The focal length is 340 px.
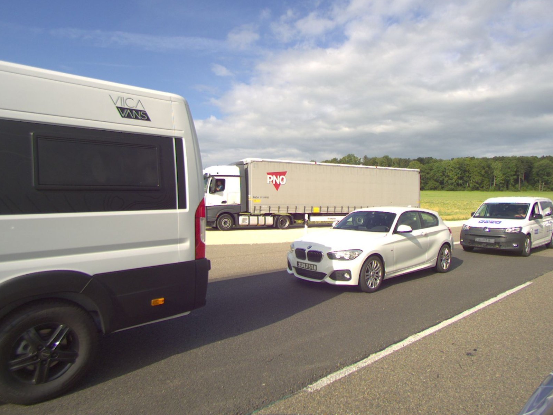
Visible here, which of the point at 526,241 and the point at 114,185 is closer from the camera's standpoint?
the point at 114,185

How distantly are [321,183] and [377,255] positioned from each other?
16056 millimetres

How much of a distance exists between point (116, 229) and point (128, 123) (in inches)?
34.9

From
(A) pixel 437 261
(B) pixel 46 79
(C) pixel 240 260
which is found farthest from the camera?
(C) pixel 240 260

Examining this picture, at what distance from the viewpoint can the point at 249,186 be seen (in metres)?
20.2

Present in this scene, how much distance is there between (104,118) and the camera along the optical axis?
2.92 metres

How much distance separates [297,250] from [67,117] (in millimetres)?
4295

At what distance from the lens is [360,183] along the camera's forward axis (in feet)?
76.2

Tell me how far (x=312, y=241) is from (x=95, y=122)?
408cm

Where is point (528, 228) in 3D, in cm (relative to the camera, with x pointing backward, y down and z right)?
(-976, 57, 732)

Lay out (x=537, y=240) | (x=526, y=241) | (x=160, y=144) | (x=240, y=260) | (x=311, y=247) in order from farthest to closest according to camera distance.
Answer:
(x=537, y=240) > (x=526, y=241) > (x=240, y=260) > (x=311, y=247) > (x=160, y=144)

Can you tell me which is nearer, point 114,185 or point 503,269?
point 114,185

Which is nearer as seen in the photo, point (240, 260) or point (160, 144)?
point (160, 144)

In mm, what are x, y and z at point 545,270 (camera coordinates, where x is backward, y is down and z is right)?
(-7460, 1348, 5977)

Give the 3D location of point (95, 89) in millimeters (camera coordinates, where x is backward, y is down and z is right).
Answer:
(-2897, -946, -1507)

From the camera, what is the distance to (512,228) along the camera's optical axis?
9.88 m

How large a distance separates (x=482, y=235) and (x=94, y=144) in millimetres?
10687

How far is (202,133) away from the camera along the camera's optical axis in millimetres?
3488

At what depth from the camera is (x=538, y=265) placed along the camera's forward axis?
8119mm

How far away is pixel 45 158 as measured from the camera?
4.19 m

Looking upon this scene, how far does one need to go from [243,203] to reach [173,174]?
1671 cm

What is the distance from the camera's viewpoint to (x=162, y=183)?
124 inches

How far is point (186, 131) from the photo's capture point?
11.0 feet
